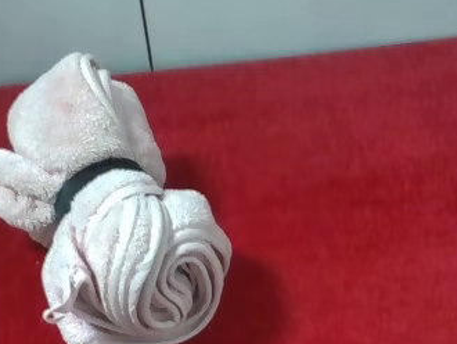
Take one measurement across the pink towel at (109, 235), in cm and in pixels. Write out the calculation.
Actual size ≈ 17.5 cm
Edges: (18, 99), (180, 341)
Apparent size = √((180 − 18)² + (341 − 99)²) = 291 px
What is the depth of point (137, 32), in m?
0.630
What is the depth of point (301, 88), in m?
0.628
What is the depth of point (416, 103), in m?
0.611
